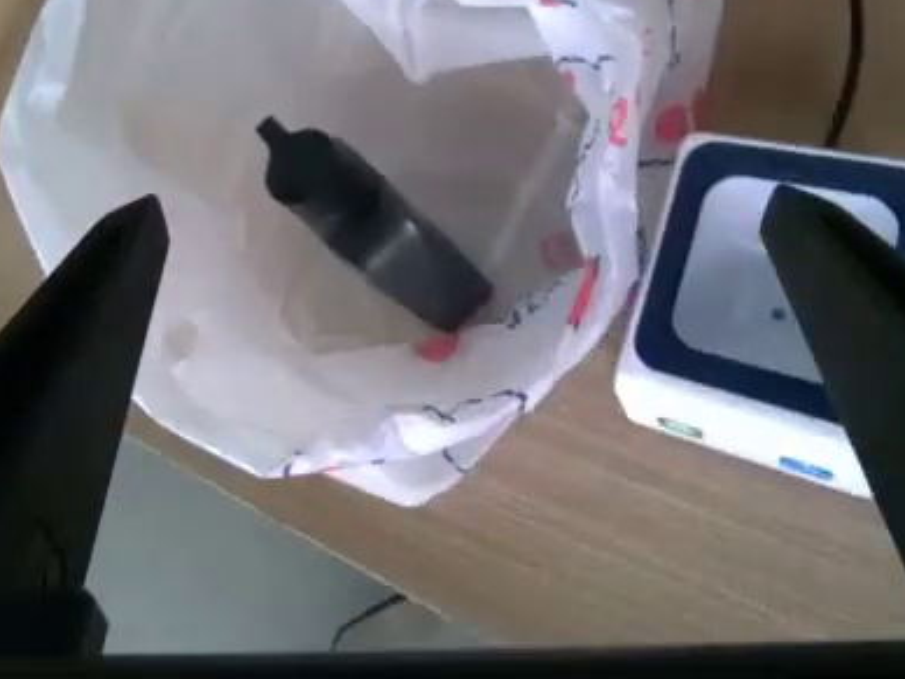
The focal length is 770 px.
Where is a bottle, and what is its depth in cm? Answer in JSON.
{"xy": [323, 180], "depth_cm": 27.5}
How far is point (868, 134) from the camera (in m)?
0.325
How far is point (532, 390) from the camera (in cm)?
26.3
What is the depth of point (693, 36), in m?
0.331
